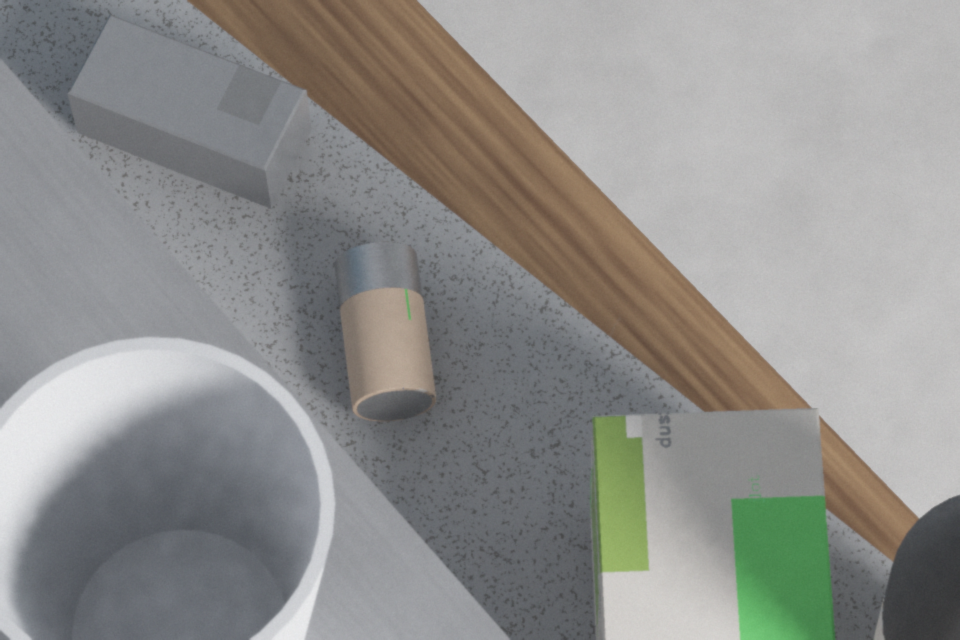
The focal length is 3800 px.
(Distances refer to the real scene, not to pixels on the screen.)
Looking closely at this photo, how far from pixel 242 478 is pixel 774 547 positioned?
247 mm

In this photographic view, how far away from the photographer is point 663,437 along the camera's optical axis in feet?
3.58

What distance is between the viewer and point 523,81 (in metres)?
1.96

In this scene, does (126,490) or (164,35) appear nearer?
(126,490)

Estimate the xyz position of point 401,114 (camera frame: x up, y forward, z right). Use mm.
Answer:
(66, 1224, -25)

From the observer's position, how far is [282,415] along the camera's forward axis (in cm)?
83.5

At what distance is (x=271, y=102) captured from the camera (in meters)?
1.19

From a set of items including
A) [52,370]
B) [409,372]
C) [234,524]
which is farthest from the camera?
[409,372]

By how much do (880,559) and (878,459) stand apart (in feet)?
2.34

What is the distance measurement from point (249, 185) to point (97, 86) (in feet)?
0.19

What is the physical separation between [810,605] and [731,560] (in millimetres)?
26

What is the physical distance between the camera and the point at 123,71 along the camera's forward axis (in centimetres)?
119.7

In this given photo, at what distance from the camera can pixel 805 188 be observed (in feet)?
6.33

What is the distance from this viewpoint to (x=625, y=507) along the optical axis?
1084 mm

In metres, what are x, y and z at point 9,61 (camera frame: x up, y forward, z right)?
(0.084, 1.233, -0.153)

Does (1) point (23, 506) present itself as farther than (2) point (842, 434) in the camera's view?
No

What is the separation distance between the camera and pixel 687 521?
1082mm
